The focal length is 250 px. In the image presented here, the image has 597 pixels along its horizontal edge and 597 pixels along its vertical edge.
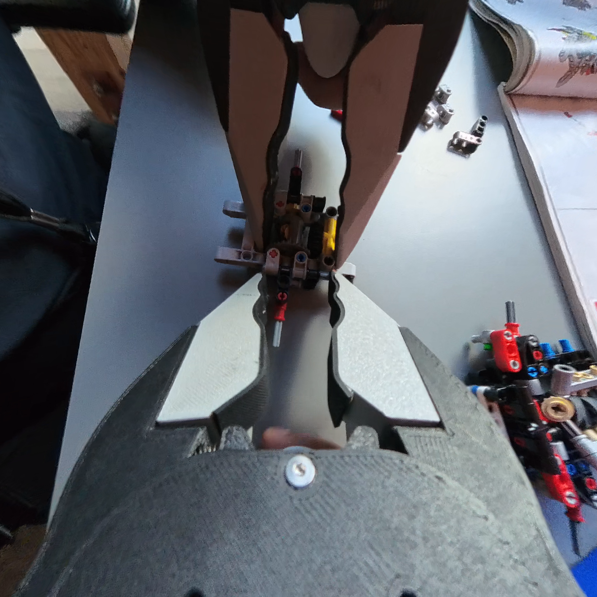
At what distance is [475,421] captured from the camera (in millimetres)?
63

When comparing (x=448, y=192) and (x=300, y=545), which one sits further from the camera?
(x=448, y=192)

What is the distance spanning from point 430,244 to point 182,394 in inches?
7.38

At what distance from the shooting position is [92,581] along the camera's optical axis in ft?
0.12

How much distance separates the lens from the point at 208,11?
9.8 cm

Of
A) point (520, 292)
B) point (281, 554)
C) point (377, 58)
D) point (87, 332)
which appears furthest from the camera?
point (520, 292)

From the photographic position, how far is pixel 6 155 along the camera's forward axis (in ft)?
0.52

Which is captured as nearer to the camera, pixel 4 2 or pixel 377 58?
pixel 377 58

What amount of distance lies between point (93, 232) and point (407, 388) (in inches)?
9.34

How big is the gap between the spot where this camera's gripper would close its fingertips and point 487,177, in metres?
0.19

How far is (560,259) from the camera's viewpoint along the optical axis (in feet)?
0.62

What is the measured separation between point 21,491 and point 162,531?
0.29m

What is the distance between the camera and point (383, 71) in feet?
0.32

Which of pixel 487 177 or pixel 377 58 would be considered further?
pixel 487 177

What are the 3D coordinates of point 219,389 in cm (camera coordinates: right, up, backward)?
(-2.2, -2.5, -7.0)

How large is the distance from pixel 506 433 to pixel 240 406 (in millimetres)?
150

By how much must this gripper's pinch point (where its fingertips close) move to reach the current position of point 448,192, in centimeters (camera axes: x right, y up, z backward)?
(12.1, 7.1, -4.8)

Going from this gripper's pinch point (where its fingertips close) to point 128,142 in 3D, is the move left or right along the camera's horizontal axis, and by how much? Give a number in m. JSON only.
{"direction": "left", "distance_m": 0.126}

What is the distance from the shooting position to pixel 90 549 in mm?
40

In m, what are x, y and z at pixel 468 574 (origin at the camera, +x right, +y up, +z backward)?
(0.026, -0.042, -0.038)

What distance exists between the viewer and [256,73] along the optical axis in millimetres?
105

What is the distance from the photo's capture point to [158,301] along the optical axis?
15.6cm

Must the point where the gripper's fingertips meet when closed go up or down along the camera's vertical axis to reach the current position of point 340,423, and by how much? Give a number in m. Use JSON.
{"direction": "down", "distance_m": 0.084}

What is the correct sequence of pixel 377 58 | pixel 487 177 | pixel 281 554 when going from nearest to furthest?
1. pixel 281 554
2. pixel 377 58
3. pixel 487 177

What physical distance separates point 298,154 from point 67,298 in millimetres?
199

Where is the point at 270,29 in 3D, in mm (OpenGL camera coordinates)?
(-11, 105, -97)

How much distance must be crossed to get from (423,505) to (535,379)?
0.14 meters
